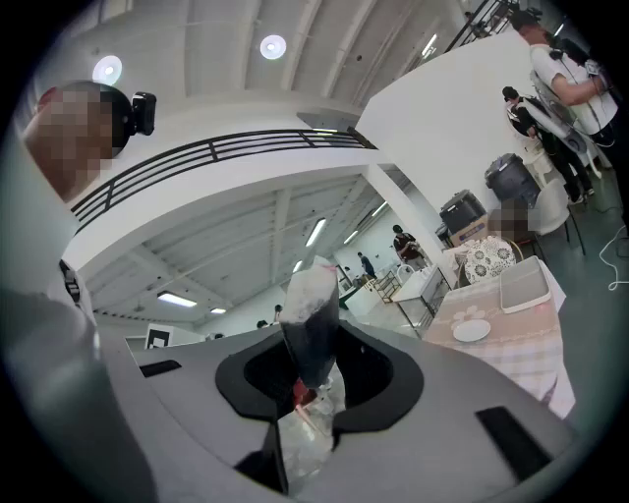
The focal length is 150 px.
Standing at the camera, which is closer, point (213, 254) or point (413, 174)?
point (213, 254)

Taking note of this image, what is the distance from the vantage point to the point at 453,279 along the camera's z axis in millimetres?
1752

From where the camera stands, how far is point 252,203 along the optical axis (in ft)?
5.997

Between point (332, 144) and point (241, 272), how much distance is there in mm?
3483

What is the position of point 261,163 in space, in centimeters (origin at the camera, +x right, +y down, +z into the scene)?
(-61.7, -93.4, 141.3)

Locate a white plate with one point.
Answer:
(472, 331)

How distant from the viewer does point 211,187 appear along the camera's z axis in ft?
3.679

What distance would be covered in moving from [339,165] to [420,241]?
1628mm

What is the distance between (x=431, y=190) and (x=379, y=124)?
1703mm

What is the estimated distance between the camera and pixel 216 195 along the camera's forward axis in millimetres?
1125

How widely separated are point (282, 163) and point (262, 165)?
22.6 cm

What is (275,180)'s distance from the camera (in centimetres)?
141.9

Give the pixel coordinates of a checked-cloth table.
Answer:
[521,349]

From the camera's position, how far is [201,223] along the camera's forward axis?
153.1 cm

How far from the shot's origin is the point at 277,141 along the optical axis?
193.9 cm

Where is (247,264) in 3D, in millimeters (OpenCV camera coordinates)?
(-1670, 349, 3239)

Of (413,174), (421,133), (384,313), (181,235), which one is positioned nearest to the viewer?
(181,235)

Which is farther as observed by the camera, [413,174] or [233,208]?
[413,174]

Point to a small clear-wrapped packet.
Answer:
(310, 325)

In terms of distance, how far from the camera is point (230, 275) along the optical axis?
3154mm
